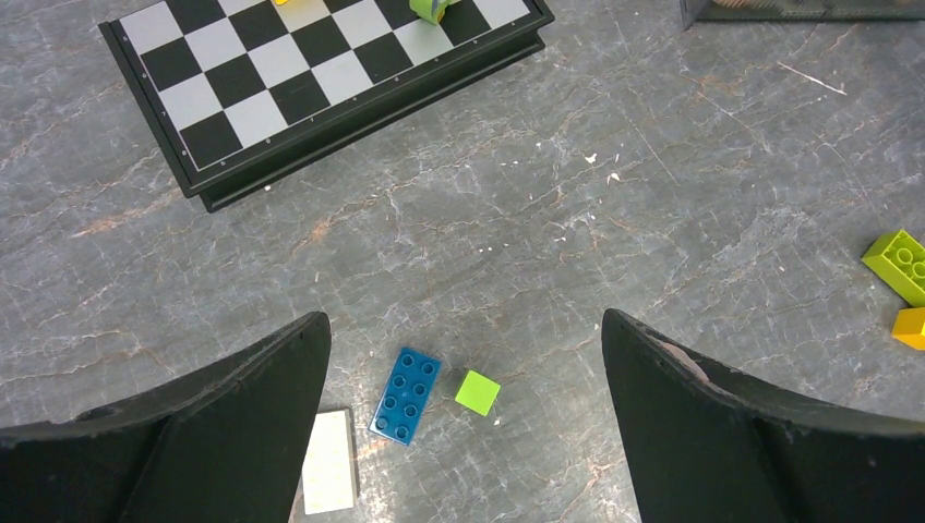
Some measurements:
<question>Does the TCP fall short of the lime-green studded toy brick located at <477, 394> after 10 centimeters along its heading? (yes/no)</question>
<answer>No.</answer>
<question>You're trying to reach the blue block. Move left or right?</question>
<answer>Left.</answer>
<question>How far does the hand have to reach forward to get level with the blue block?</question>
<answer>Approximately 7.8 centimeters.</answer>
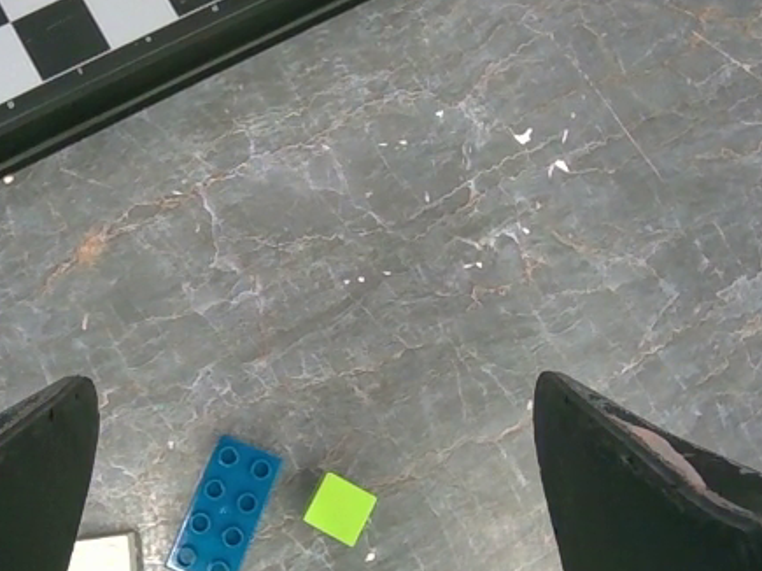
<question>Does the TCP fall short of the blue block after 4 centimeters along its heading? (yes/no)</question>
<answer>Yes.</answer>
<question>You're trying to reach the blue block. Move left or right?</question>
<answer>Left.</answer>
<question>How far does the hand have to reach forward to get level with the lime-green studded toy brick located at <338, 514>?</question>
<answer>Approximately 5.7 centimeters.</answer>
